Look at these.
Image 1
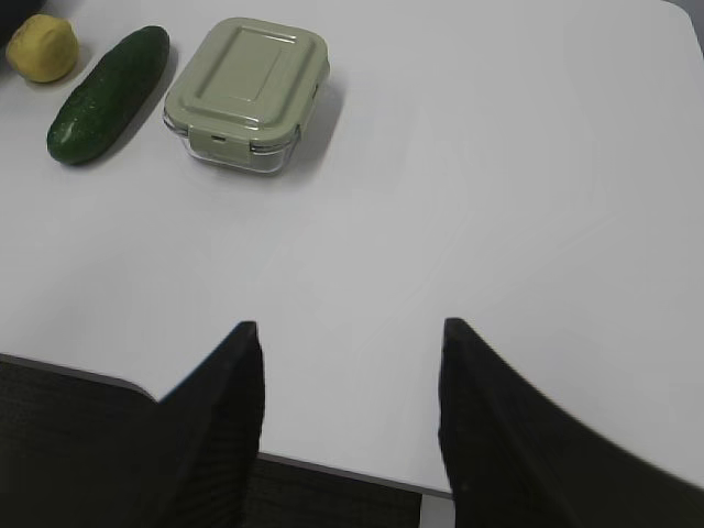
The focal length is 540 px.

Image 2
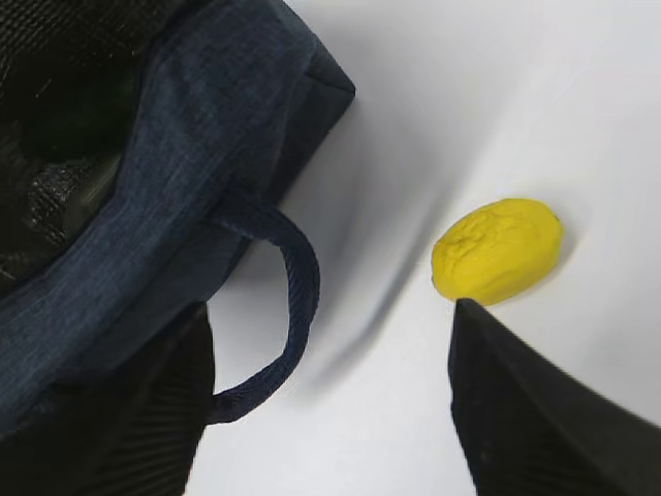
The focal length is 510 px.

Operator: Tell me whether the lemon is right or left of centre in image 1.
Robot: left
